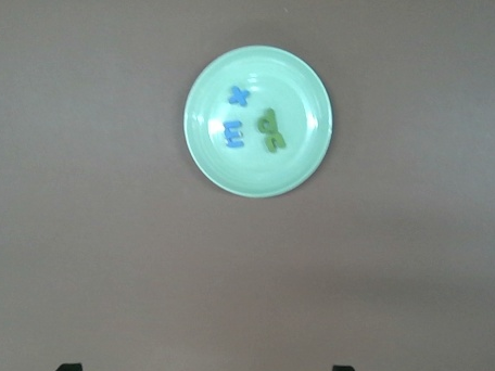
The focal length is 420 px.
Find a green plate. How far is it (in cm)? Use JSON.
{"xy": [257, 87], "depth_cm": 58.5}
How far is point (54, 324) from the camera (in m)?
0.668
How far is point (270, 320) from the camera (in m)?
0.641
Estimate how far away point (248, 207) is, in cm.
61.7
